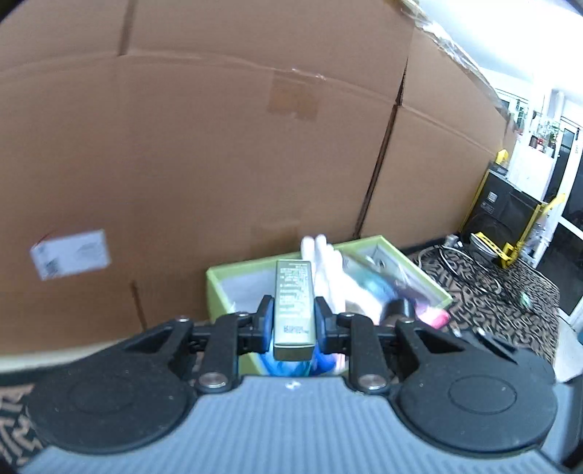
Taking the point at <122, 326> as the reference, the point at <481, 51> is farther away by 139 centimetres.
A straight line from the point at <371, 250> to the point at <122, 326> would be 38 centimetres long.
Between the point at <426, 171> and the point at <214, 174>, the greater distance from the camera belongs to the point at <426, 171>.
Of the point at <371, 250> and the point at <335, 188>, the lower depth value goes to the point at <335, 188>.
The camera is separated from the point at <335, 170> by 33 centimetres.
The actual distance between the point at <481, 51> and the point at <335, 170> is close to 279 centimetres.
